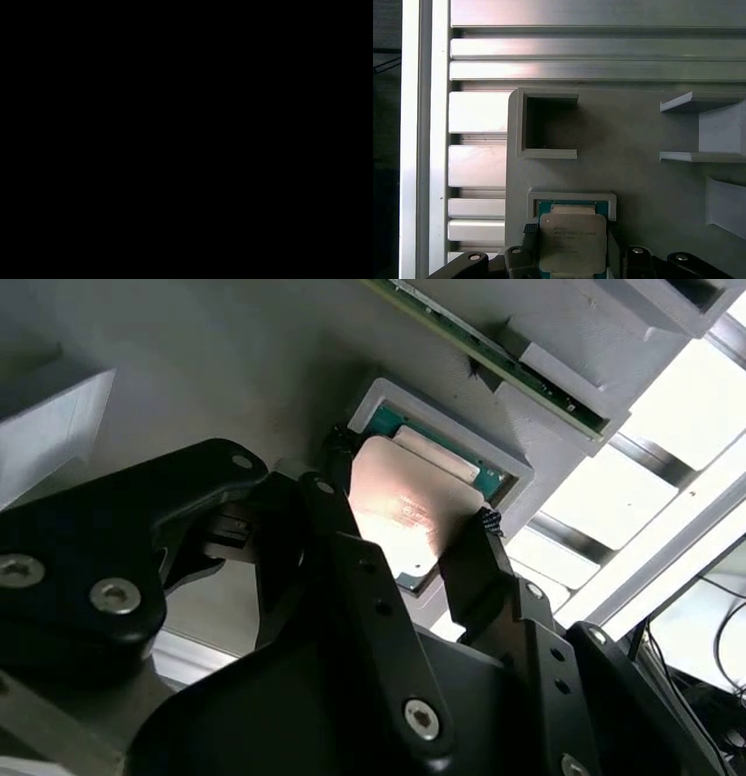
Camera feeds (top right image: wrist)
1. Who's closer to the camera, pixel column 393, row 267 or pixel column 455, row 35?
Looks like pixel column 455, row 35.
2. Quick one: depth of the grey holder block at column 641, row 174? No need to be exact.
I'd say 16cm.
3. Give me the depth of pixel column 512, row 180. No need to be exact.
I'd estimate 16cm.
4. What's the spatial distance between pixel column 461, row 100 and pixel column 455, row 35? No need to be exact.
About 5cm, straight-line.
